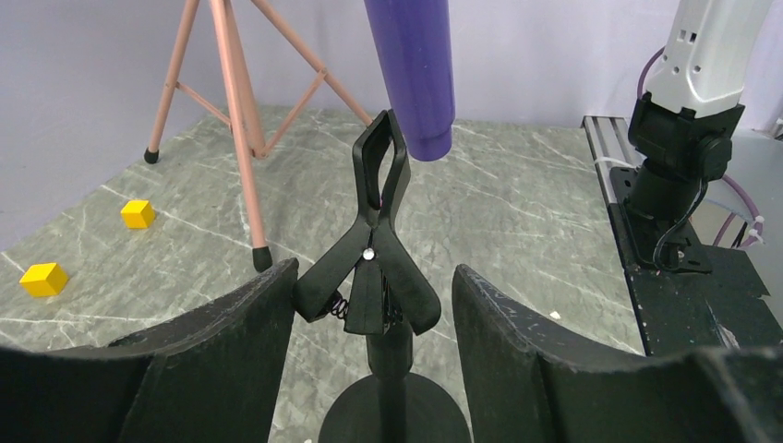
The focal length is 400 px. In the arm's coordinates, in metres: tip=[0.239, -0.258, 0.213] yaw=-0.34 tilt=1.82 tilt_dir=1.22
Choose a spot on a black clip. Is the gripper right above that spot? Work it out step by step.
Black clip: pixel (390, 281)
Where the gripper would land: (374, 270)
Offset right in the picture ≈ 0.006 m
Offset up in the picture ≈ -0.014 m
Picture right, in the arm's axes = (cos(yaw), sin(yaw)) = (cos(-0.34), sin(-0.34)) = (0.943, -0.333)
Picture up, in the arm's axes = (-sin(yaw), cos(yaw)) = (0.333, 0.943)
Move = offset right × picture right + offset up × picture up = 0.006 × (0.943, -0.333) + (-0.014) × (0.333, 0.943) = (0.001, -0.015) m
New position = tip + move = (0.239, -0.258) + (0.001, -0.015) = (0.240, -0.273) m
Length of the move = √(0.001² + (-0.015)²) = 0.015 m
Lined up (within 0.02 m)? 0.015 < 0.02, so yes
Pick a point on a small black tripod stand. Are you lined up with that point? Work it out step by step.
Small black tripod stand: pixel (392, 408)
Where the gripper would land: (374, 270)
Offset right in the picture ≈ -0.001 m
Offset up in the picture ≈ 0.019 m, ignoring height (the point only appears below the landing spot because of the viewpoint)
Picture right, in the arm's axes = (cos(yaw), sin(yaw)) = (cos(-0.34), sin(-0.34)) = (0.943, -0.333)
Picture up, in the arm's axes = (-sin(yaw), cos(yaw)) = (0.333, 0.943)
Move = offset right × picture right + offset up × picture up = -0.001 × (0.943, -0.333) + 0.019 × (0.333, 0.943) = (0.005, 0.018) m
New position = tip + move = (0.239, -0.258) + (0.005, 0.018) = (0.244, -0.240) m
Length of the move = √(0.005² + 0.018²) = 0.019 m
Lined up (within 0.02 m)? 0.019 < 0.02, so yes
